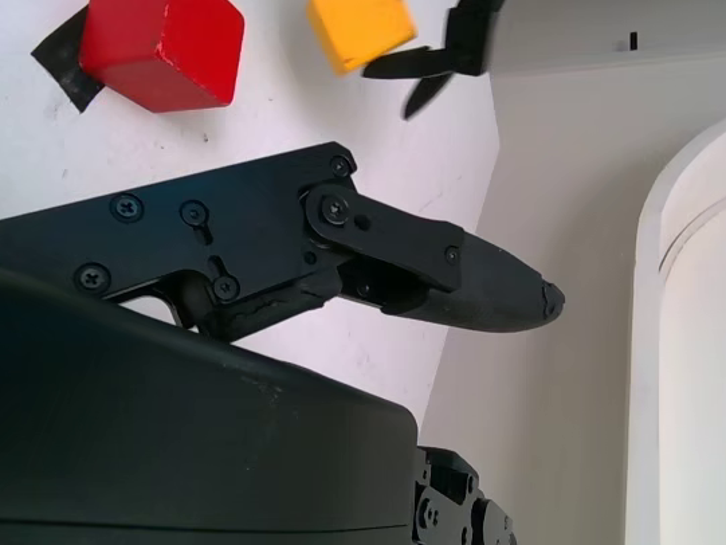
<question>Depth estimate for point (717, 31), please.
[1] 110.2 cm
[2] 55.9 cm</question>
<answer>[1]</answer>
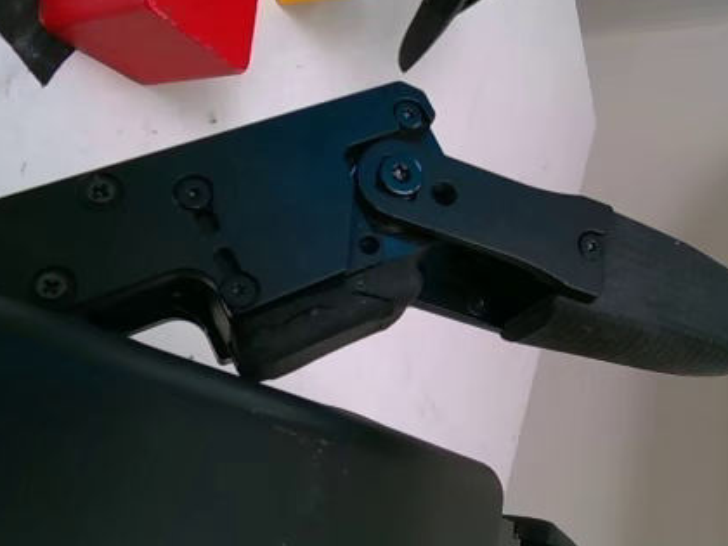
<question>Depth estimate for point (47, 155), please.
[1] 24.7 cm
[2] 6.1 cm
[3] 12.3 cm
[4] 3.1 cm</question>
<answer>[1]</answer>
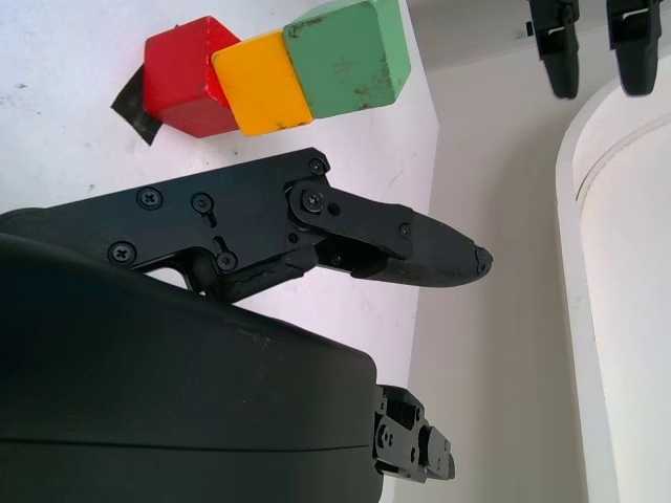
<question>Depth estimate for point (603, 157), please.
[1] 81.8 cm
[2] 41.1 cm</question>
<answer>[1]</answer>
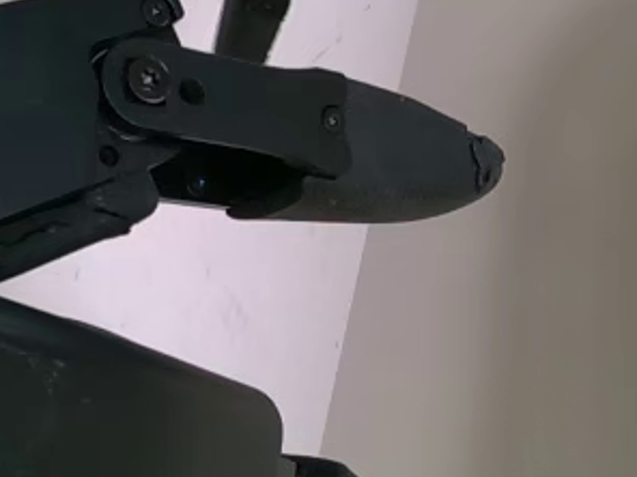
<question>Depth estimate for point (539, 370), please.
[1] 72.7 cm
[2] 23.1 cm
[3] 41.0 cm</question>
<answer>[1]</answer>
